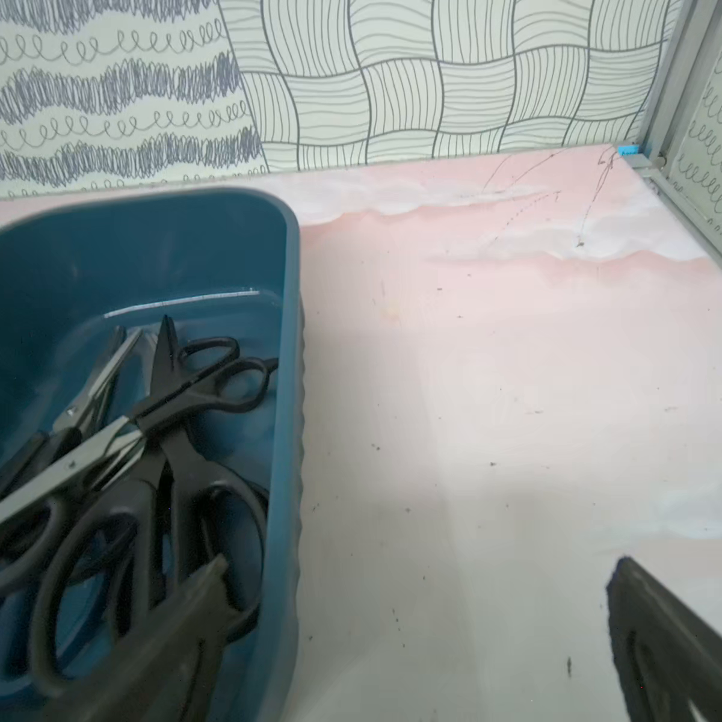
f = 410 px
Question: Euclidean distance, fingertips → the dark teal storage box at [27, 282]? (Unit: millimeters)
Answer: 261 millimeters

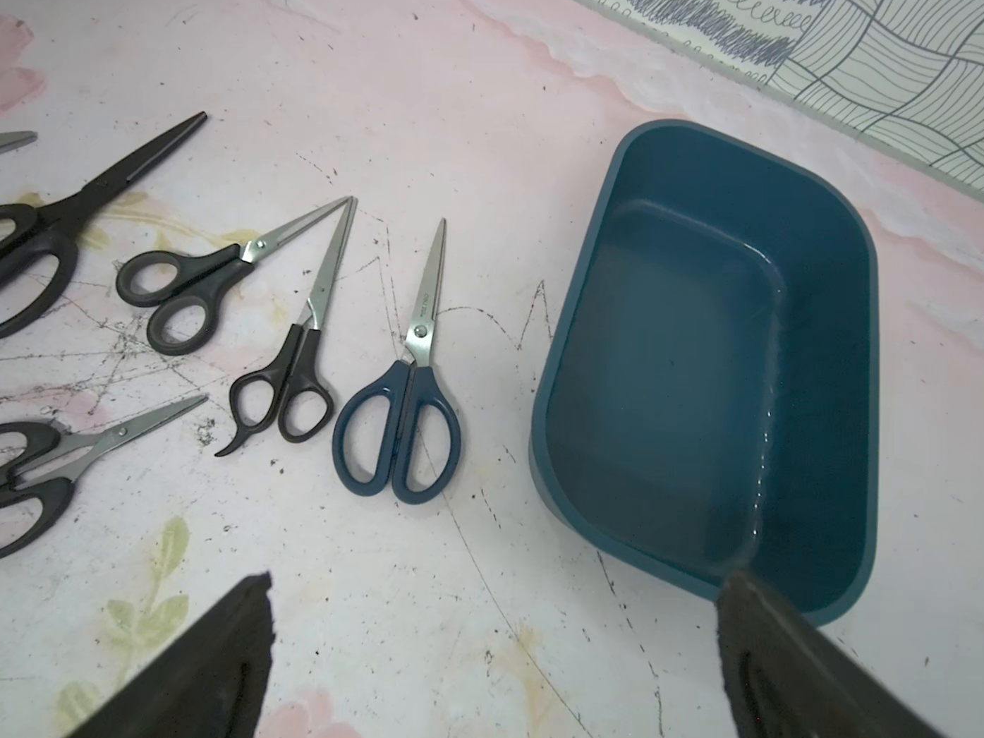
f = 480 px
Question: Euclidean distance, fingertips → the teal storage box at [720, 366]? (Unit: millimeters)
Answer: 259 millimeters

